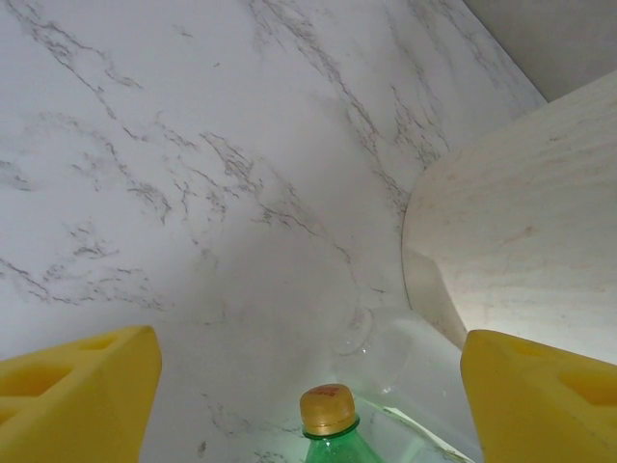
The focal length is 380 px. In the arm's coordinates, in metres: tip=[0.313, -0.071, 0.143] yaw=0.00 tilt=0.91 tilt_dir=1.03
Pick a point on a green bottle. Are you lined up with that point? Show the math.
Green bottle: at (331, 420)
Where the gripper would land if lowered straight down: (174, 328)
Offset right in the image ≈ 0.074 m
Offset up in the image ≈ -0.045 m
Image right, in the arm's axes = (cos(yaw), sin(yaw)) = (cos(0.00), sin(0.00)) = (1.000, 0.000)
Image up, in the arm's axes = (-sin(yaw), cos(yaw)) = (0.000, 1.000)
Move = offset right × image right + offset up × image up = 0.074 × (1.000, 0.000) + (-0.045) × (0.000, 1.000) = (0.074, -0.045) m
Goal = tip + move = (0.313, -0.071) + (0.074, -0.045) = (0.387, -0.116) m
Distance to move = √(0.074² + (-0.045)²) = 0.087 m
Lined up (within 0.02 m)? 0.087 ≥ 0.02, so no
